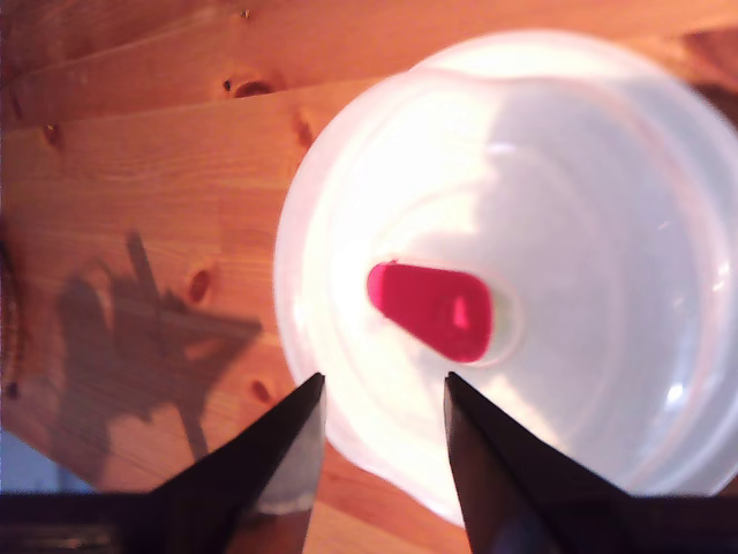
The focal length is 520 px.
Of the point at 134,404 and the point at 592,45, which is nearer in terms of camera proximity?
the point at 592,45

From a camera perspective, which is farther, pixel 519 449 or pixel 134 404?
pixel 134 404

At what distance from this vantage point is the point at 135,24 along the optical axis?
0.368 metres

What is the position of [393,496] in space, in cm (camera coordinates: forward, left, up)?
(27.8, -0.9, -11.6)

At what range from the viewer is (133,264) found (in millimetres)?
401

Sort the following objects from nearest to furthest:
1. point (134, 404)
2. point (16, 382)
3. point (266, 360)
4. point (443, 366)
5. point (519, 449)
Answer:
point (519, 449)
point (443, 366)
point (266, 360)
point (134, 404)
point (16, 382)

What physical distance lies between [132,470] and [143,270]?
0.558ft

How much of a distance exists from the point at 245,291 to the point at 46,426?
1.126 feet

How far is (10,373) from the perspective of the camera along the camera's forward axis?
0.551m

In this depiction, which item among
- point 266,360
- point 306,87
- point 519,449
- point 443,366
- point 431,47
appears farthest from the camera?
point 266,360

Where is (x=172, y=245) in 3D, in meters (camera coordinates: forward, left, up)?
(0.369, 0.143, 0.022)

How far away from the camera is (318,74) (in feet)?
0.908

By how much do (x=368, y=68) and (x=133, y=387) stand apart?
313 millimetres

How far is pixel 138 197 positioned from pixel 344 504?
26.0 cm

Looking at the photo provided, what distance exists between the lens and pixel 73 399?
48.4cm

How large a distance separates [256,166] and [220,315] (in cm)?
10.2

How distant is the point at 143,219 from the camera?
387 millimetres

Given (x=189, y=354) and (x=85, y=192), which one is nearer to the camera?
(x=189, y=354)

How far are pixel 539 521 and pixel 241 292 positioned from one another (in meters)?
0.280

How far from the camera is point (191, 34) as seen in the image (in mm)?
333

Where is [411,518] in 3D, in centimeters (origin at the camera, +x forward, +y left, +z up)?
(27.1, -1.8, -12.5)

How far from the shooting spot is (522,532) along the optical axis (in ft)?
0.264

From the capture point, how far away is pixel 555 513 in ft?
0.228
